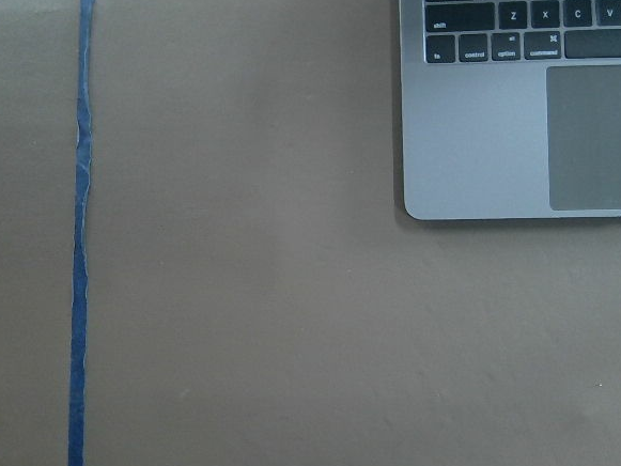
From the viewpoint of this photo, point 605,464 is 29.6 cm away.
The actual distance between point 109,274 and point 415,138 is close to 20.7 cm.
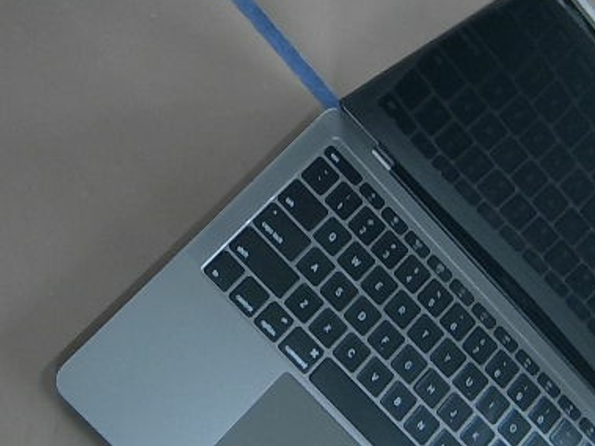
From the viewpoint of this photo, point 314,156 is 40.7 cm away.
The actual distance between point 303,261 and point 416,316 is close to 7.3 cm.
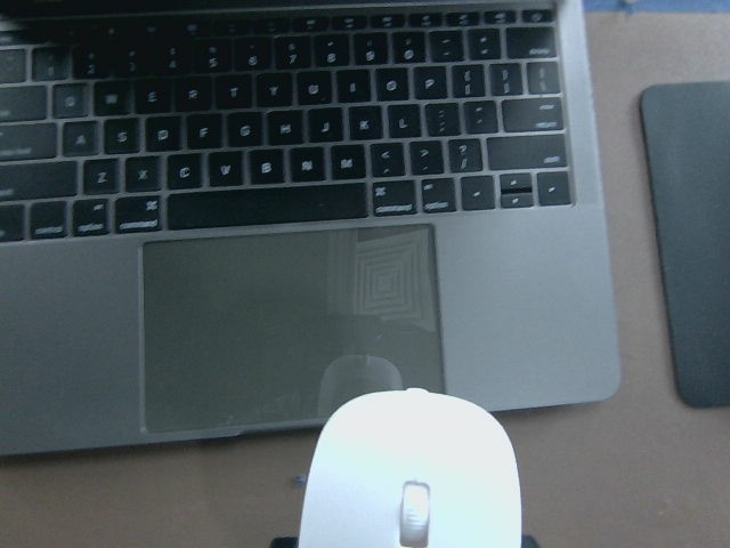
From the viewpoint of this photo, point 15,184 is 24.6 cm away.
The actual distance between point 529,417 and point 540,74 is close to 17.0 cm.
